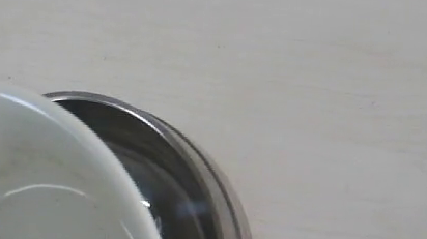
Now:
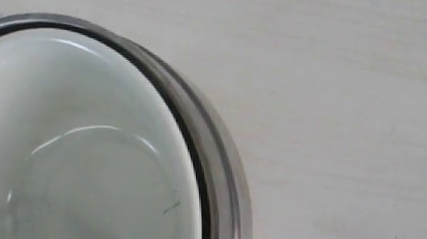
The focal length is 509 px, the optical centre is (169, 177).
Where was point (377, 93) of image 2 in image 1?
[332, 157]
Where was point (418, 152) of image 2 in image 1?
[369, 206]
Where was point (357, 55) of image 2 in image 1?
[312, 125]
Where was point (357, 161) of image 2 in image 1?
[319, 215]
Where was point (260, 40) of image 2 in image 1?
[231, 115]
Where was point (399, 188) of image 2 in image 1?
[356, 238]
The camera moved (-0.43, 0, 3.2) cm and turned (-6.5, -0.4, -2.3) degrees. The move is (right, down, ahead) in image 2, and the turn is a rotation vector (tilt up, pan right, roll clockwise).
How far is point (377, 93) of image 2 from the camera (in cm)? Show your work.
Match in image 1: (332, 157)
Lens distortion: small
With the camera's turn undone = (332, 157) rotated by (6.5, 0.4, 2.3) degrees = (339, 105)
Disparity in x = 339 - 377 = -38 px
Pixels from centre = 339 - 169 = 170 px
Depth = (focal length * move right - pixels from centre * move ahead) / disparity = (509 * (-0.43) - 170 * 3.2) / (-38) = (-218.87 - 544) / (-38) = -762.87 / (-38) = 20.1 cm
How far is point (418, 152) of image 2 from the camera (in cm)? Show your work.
Match in image 1: (369, 206)
Lens distortion: small
With the camera's turn undone = (369, 206) rotated by (6.5, 0.4, 2.3) degrees = (373, 156)
Disparity in x = 373 - 418 = -45 px
Pixels from centre = 373 - 169 = 204 px
Depth = (focal length * move right - pixels from centre * move ahead) / disparity = (509 * (-0.43) - 204 * 3.2) / (-45) = (-218.87 - 652.8) / (-45) = -871.67 / (-45) = 19.4 cm
